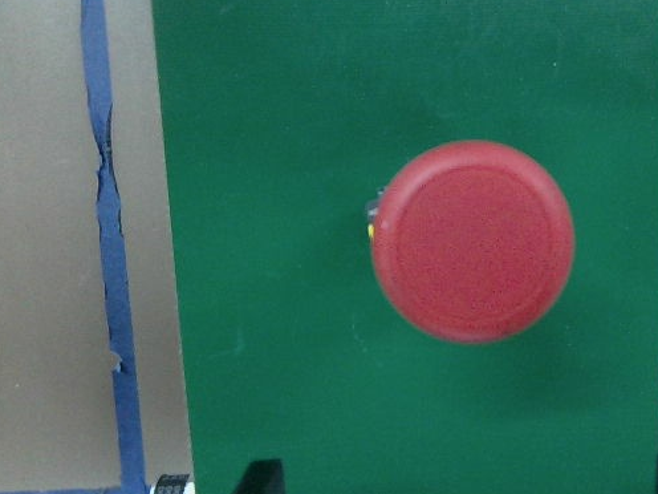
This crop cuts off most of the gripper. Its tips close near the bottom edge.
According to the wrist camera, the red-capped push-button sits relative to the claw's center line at 6.1 cm up.
